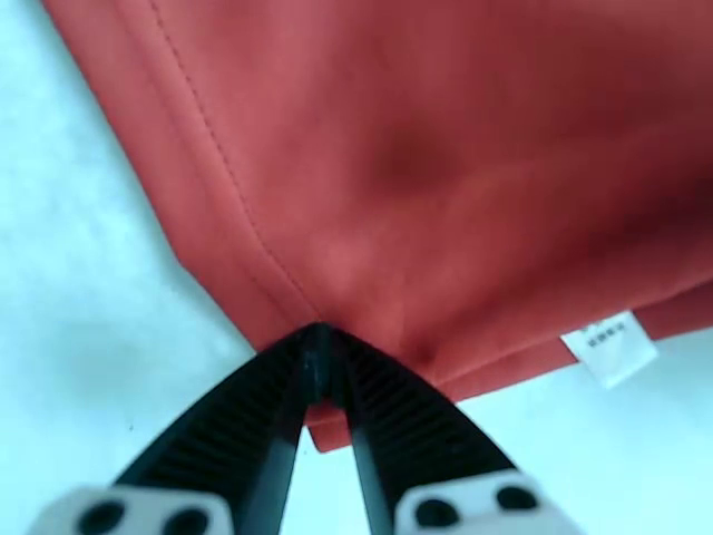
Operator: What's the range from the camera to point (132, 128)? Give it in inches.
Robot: The camera is 4.5 in from point (132, 128).
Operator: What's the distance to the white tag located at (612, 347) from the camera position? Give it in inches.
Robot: Roughly 4.9 in.
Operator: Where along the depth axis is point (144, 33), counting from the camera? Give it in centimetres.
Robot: Somewhere near 10.8 cm.
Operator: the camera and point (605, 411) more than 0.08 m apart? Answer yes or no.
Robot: yes
